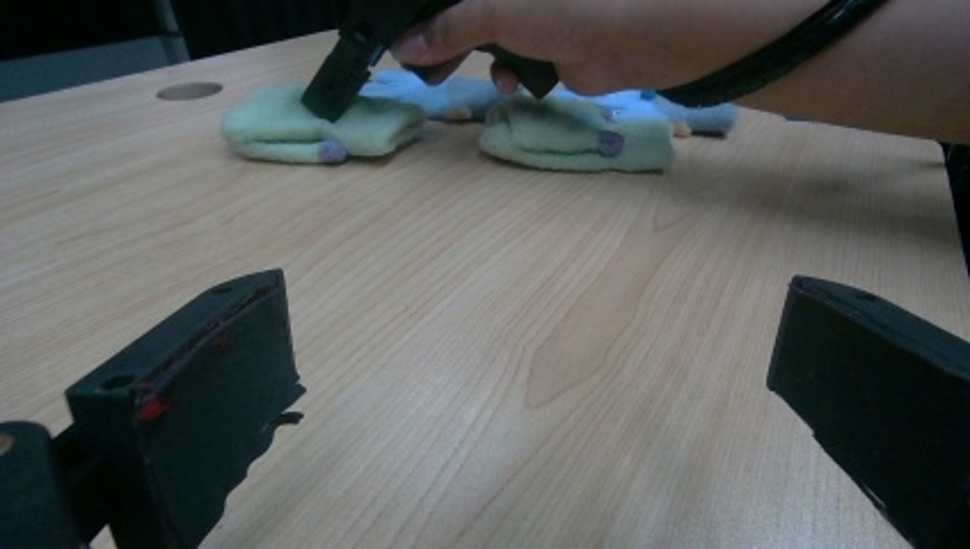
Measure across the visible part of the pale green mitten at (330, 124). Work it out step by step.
Physical size ~ 11.5 cm
Edge pixels: (223, 120), (419, 128)
Apparent size = sqrt((419 - 223)**2 + (128 - 120)**2) = 196 px
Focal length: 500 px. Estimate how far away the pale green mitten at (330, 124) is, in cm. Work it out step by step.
Depth = focal length * physical size / apparent size = 500 * 11.5 / 196 = 29.3 cm
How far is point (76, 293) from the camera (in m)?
0.20
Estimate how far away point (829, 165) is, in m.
0.32
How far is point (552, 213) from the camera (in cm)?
25.6
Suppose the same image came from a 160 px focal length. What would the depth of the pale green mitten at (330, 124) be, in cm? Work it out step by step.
Depth = focal length * physical size / apparent size = 160 * 11.5 / 196 = 9.4 cm
